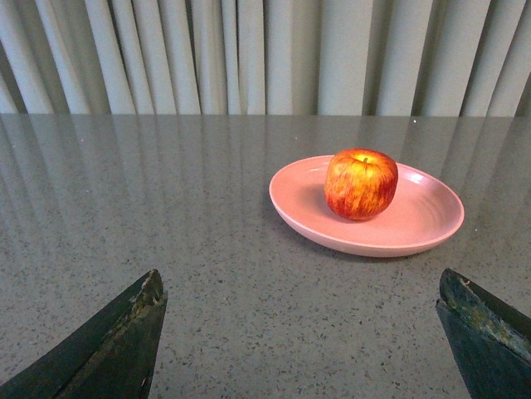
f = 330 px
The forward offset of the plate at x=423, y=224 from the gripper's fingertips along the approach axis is 20.0 centimeters.
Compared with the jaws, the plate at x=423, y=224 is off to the right.
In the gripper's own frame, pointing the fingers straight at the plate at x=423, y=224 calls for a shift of 15.1 centimeters to the right and 11.5 centimeters down.
